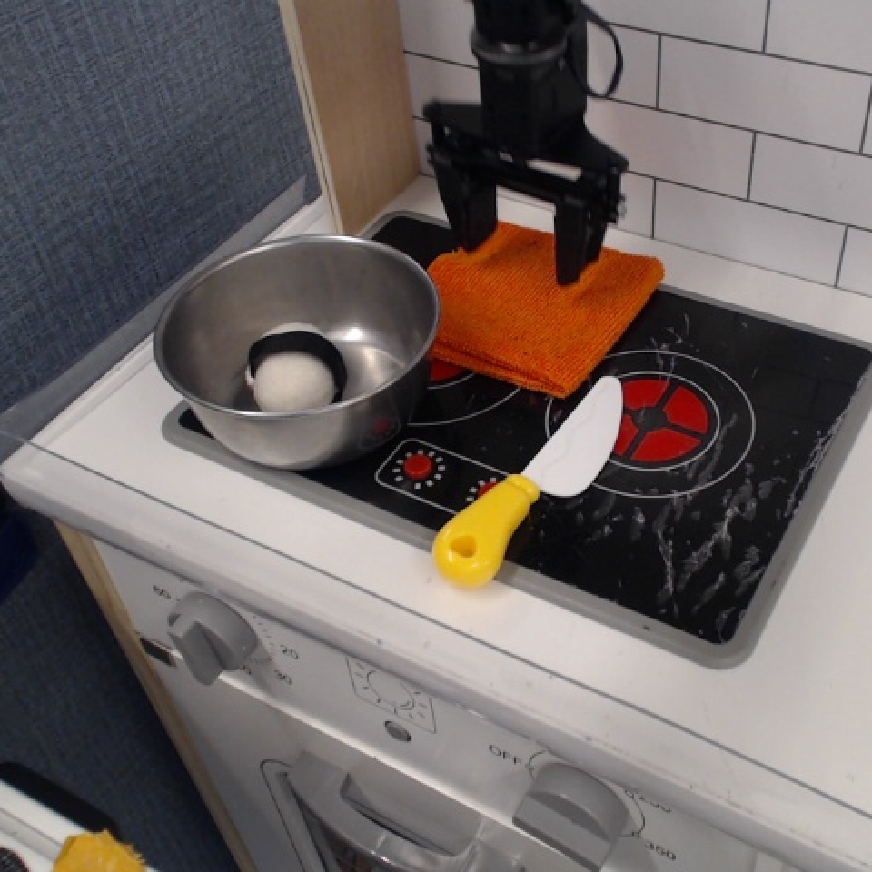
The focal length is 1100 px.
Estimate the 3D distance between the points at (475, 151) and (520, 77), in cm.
6.4
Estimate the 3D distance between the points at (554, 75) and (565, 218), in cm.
6.1
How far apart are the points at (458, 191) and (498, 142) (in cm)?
3.7
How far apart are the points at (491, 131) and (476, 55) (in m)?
0.039
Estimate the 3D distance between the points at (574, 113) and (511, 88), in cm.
4.6
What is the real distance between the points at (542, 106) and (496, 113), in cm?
2.1
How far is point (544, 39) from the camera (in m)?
0.450
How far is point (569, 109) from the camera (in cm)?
49.5
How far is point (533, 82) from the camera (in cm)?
45.9
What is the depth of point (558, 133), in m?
0.493
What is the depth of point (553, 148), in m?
0.485
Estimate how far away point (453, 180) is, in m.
0.512
